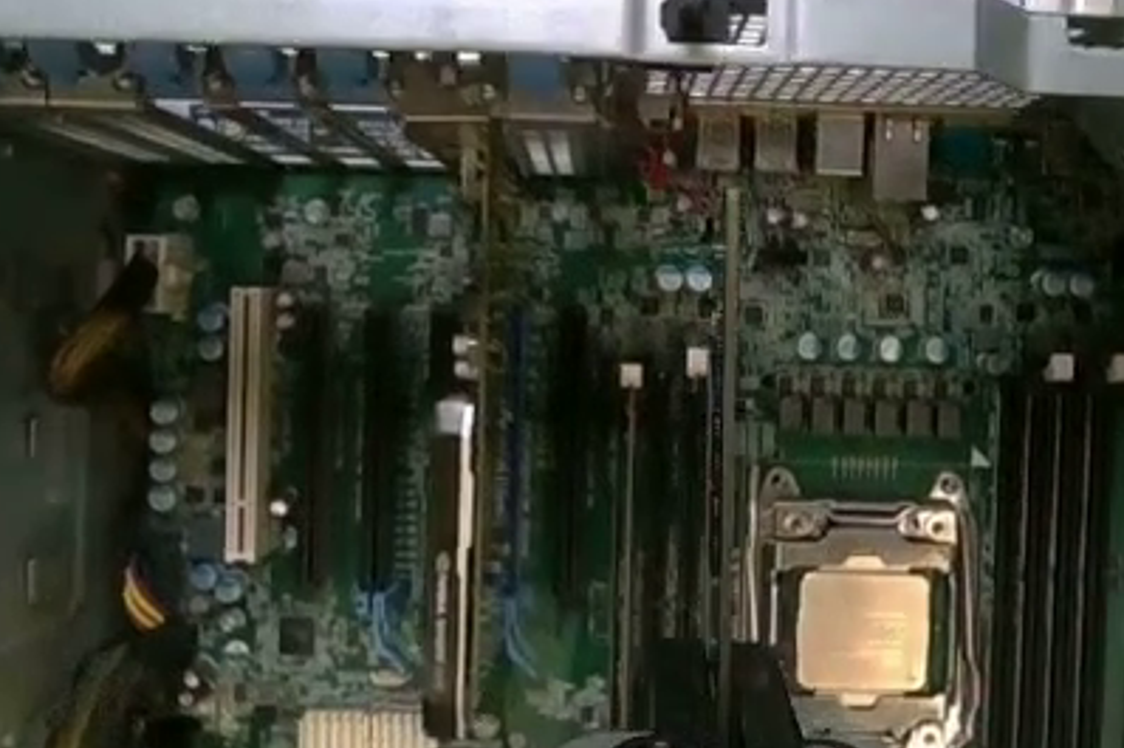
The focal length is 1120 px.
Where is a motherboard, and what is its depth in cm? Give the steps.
Location: (529, 526)
Endpoints: (146, 519), (997, 461)
Apparent size = √((997 − 146)² + (519 − 461)²) = 853 px
True size ≈ 27.7 cm
Distance = focal length × true size ÷ apparent size = 1120 × 27.7 ÷ 853 = 36.4 cm
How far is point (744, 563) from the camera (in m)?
0.362
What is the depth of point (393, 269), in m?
0.360
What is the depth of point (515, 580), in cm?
35.7
